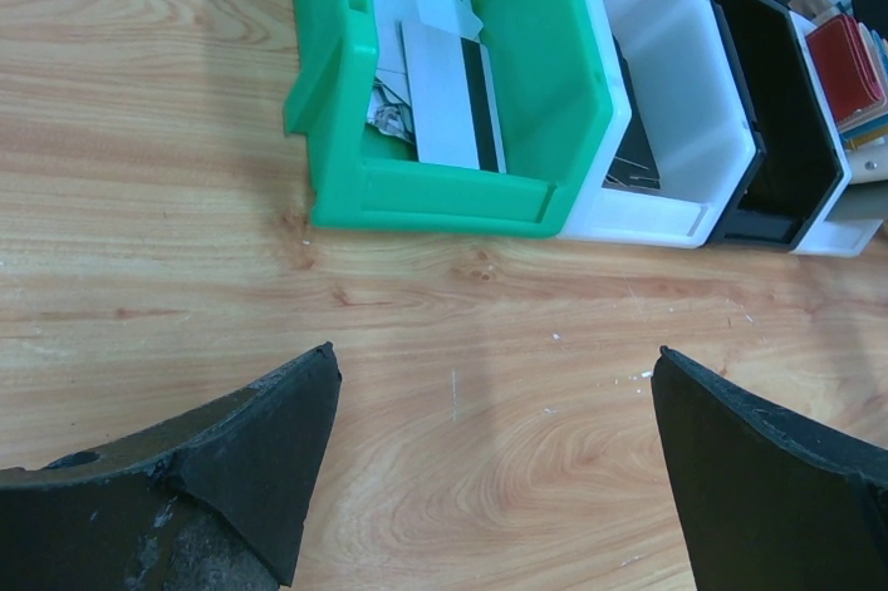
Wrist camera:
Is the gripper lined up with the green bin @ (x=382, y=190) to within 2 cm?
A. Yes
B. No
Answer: B
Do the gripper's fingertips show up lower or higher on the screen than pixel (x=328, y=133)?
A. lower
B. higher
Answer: A
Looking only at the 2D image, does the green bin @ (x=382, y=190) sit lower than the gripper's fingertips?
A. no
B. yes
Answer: A
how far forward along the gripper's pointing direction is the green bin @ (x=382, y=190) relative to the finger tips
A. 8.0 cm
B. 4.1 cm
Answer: A
